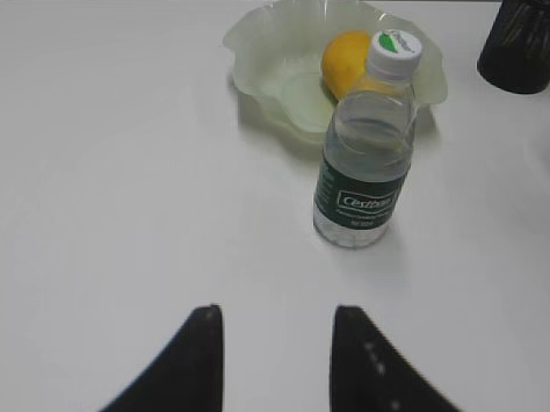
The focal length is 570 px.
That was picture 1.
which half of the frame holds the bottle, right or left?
Right
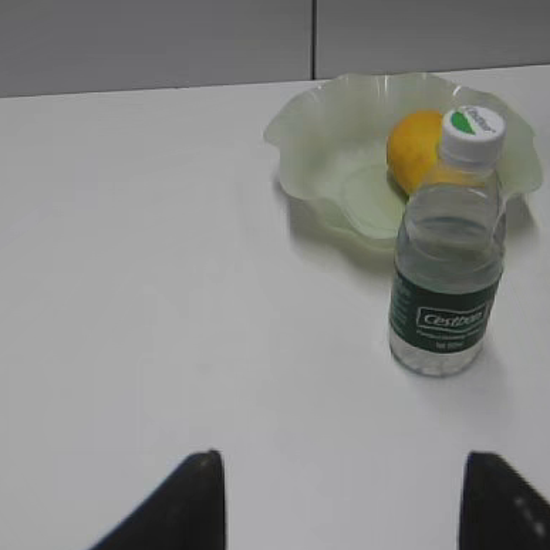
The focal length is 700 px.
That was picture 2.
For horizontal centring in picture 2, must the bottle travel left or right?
Left
